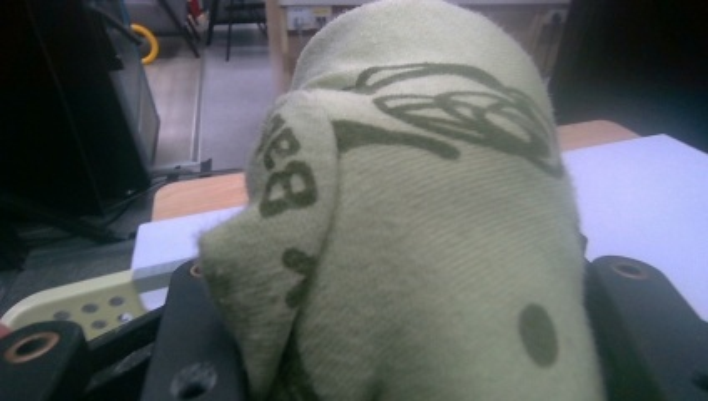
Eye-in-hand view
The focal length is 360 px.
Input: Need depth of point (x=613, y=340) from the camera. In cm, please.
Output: 6.6 cm
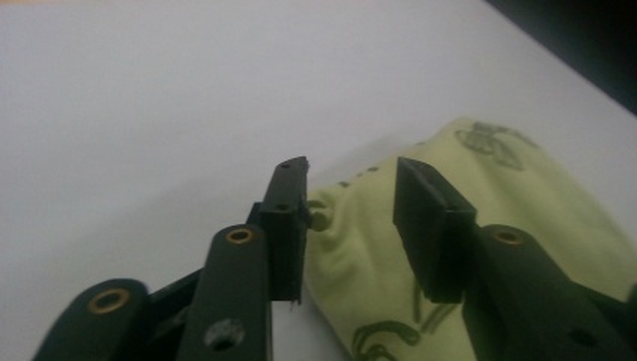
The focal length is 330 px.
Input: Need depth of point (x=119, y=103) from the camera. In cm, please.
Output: 16.1 cm
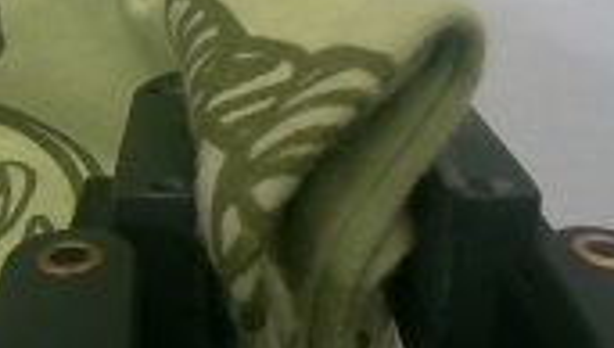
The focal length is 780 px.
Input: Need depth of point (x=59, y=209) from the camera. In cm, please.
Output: 12.1 cm
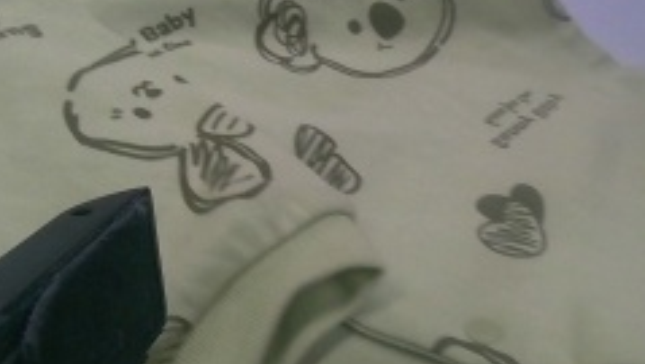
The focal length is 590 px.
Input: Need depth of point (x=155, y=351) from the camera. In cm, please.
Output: 12.7 cm
